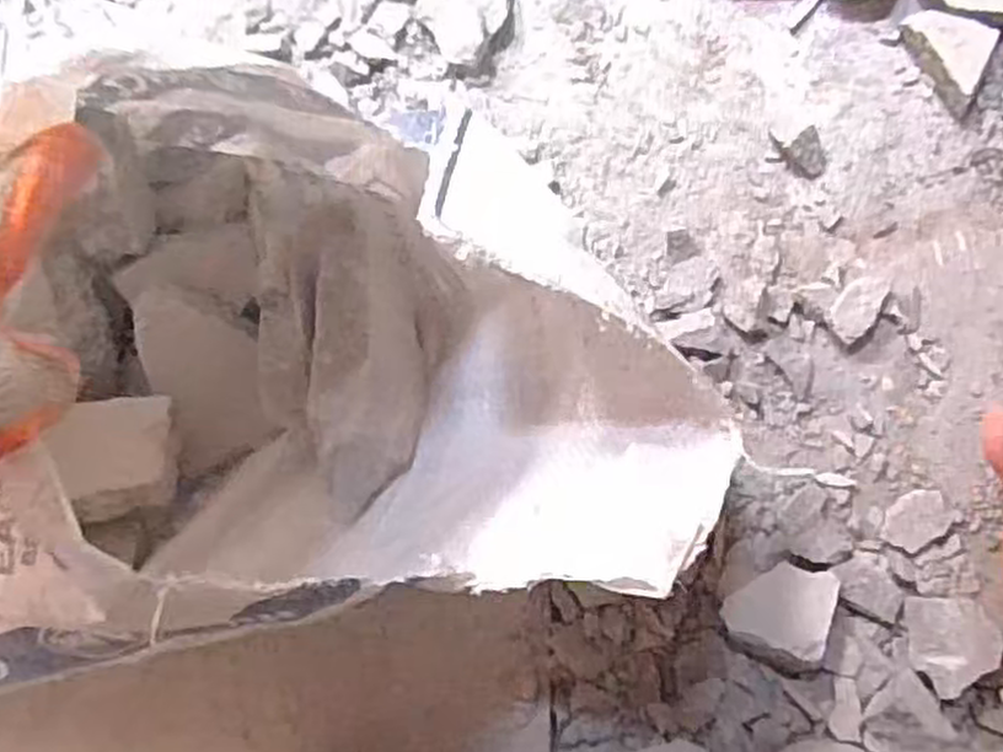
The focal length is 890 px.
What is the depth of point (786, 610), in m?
0.547
